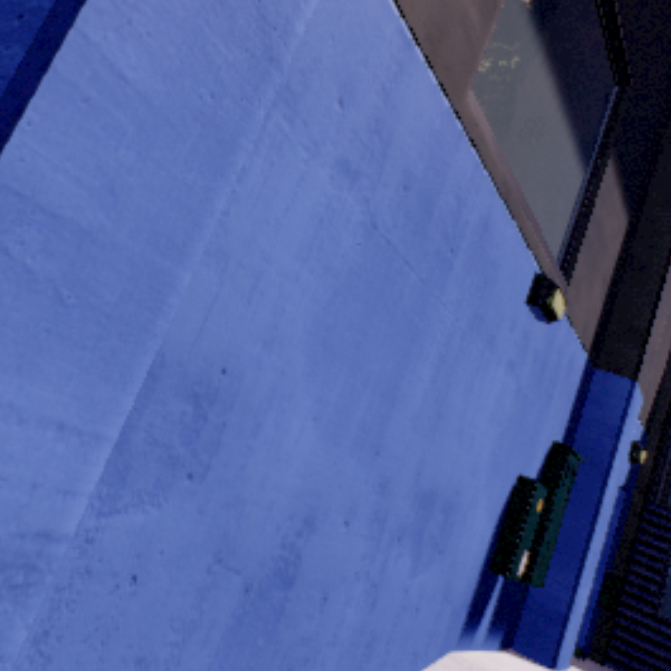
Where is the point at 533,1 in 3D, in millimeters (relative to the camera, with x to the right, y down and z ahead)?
(1628, -2747, 6402)

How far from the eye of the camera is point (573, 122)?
8169 millimetres

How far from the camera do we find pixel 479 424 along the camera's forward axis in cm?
753

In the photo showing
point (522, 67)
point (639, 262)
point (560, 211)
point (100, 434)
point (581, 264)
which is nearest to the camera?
point (100, 434)

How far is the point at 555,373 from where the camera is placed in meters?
9.43

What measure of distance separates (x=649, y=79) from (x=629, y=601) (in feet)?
27.5

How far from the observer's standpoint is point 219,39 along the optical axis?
8.11 ft

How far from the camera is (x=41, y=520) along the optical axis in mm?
2471

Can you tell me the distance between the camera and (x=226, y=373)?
396 cm

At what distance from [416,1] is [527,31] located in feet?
7.64

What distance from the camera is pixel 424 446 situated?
6.49m

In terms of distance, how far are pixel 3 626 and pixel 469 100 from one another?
4.35 meters

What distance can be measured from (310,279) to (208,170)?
1.78 metres

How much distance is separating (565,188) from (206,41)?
22.0 ft

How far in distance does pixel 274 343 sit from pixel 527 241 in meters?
3.88

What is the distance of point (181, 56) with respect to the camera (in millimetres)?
2353

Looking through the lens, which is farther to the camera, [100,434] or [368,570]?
[368,570]

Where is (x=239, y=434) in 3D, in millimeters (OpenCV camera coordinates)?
(-492, 465, 4210)

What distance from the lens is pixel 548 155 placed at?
7.73 meters

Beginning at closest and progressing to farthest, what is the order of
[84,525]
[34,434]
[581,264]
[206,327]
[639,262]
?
[34,434]
[84,525]
[206,327]
[581,264]
[639,262]

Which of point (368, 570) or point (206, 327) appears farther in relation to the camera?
point (368, 570)

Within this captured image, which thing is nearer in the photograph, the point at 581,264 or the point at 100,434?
the point at 100,434

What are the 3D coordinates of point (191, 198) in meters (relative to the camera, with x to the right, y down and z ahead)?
(-0.47, -0.45, 2.60)
